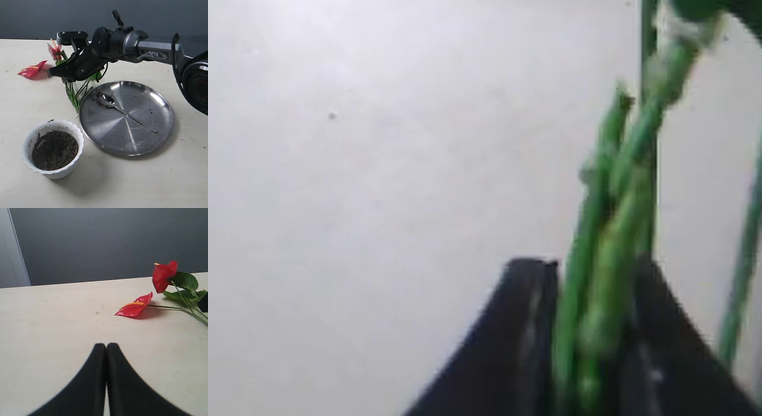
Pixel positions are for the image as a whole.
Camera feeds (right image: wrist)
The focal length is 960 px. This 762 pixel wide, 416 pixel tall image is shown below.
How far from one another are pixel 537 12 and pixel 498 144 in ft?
0.09

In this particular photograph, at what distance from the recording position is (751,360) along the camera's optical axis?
6.30 inches

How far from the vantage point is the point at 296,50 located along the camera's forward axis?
0.674 ft

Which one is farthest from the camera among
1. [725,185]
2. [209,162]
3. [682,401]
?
[209,162]

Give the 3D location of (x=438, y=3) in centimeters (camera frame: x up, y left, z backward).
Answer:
(4.2, 1.0, -19.4)

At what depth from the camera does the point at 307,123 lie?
0.661 feet

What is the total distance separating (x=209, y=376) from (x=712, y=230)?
10.3 cm

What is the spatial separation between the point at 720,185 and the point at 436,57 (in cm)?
6.3

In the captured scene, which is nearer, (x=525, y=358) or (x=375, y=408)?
(x=525, y=358)

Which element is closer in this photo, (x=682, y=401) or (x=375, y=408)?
(x=682, y=401)

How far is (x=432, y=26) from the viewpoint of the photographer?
19.4 cm

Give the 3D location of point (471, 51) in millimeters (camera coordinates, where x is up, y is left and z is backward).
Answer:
(31, 3, -189)

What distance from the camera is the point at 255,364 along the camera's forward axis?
0.20 metres

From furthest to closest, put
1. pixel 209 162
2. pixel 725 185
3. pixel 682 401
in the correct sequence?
pixel 209 162 > pixel 725 185 > pixel 682 401

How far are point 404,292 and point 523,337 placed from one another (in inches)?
3.62

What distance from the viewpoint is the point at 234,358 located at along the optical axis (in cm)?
20.0

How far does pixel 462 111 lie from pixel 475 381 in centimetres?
10.4

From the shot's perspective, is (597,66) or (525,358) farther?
(597,66)

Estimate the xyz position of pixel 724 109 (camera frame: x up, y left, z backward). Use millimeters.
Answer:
(17, -42, -167)

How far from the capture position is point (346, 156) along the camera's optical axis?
0.644 feet

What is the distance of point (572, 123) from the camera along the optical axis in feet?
0.58

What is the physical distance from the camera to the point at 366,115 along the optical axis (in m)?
0.20
